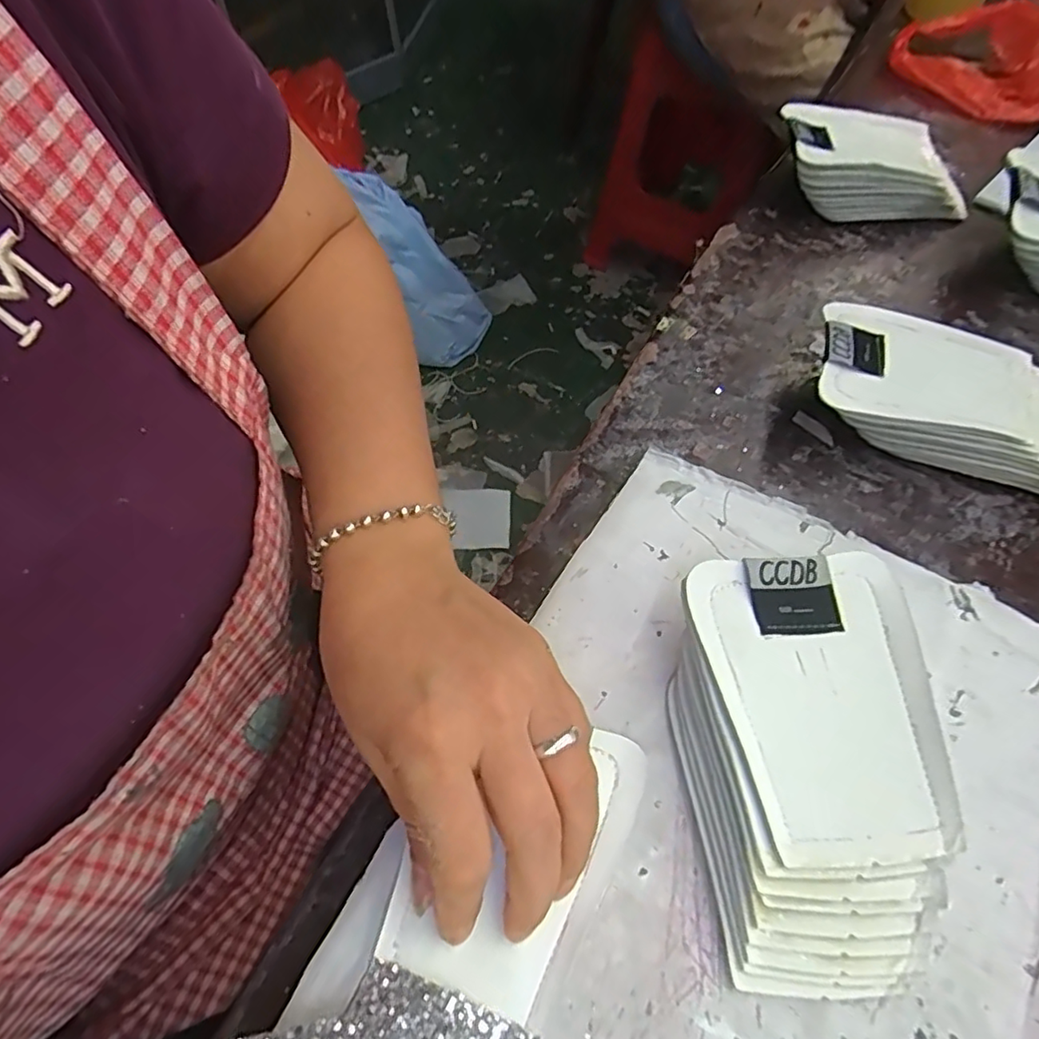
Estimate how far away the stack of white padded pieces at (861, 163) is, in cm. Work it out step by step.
Opposite edges: (782, 107), (966, 216)
Actual size ≈ 15.9 cm
Size in pixels = sqrt((966 - 782)^2 + (216 - 107)^2) = 214 px
Focal length ≈ 600 px
Depth = focal length * actual size / size in pixels = 600 * 15.9 / 214 = 44.6 cm
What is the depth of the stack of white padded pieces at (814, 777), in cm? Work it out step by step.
Opposite edges: (765, 558), (871, 999)
Actual size ≈ 17.0 cm
Size in pixels = sqrt((871 - 765)^2 + (999 - 558)^2) = 454 px
Depth = focal length * actual size / size in pixels = 600 * 17.0 / 454 = 22.5 cm
